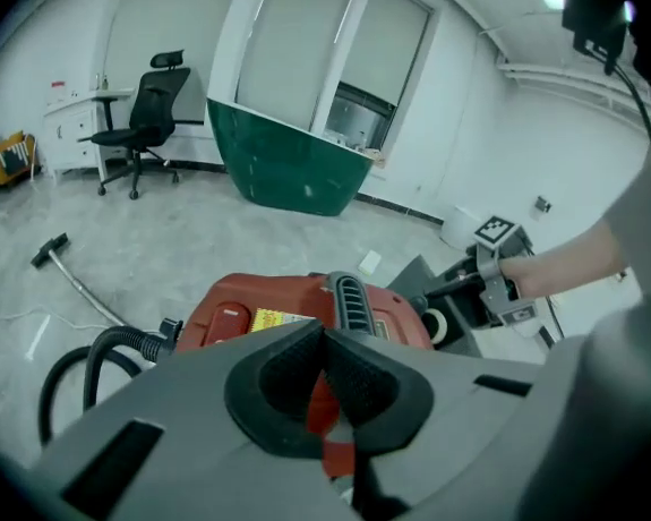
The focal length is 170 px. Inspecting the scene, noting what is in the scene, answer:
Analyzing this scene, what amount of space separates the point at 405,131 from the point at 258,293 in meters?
2.130

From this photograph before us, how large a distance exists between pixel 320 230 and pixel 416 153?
1568mm

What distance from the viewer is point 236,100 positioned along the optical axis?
1119mm

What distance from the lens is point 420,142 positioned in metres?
1.547

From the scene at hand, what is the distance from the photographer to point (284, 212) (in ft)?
3.876

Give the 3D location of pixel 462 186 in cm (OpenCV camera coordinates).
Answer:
(201.2, -104.6, 198.3)

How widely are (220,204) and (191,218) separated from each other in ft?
0.794

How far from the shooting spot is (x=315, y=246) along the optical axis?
39.03 inches

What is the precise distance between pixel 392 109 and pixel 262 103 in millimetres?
1400

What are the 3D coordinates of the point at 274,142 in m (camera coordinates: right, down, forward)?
(-0.285, -0.663, 0.810)

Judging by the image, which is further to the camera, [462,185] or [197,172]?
[462,185]

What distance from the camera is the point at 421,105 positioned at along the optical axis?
1.266 m

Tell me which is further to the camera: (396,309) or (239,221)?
(239,221)

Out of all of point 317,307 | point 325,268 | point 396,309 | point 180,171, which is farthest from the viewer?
point 180,171

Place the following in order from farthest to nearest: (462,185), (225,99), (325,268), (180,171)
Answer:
1. (462,185)
2. (180,171)
3. (225,99)
4. (325,268)

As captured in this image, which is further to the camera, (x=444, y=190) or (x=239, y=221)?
(x=444, y=190)

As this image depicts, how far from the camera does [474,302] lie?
0.791 feet

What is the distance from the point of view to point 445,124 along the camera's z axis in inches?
55.18

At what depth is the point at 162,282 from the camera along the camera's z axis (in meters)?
0.513

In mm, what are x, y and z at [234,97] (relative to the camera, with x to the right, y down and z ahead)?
(-856, -1524, 1091)

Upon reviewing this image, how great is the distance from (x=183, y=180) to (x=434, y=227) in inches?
118.07

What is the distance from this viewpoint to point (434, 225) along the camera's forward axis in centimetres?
224.5

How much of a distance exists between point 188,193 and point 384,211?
1946mm
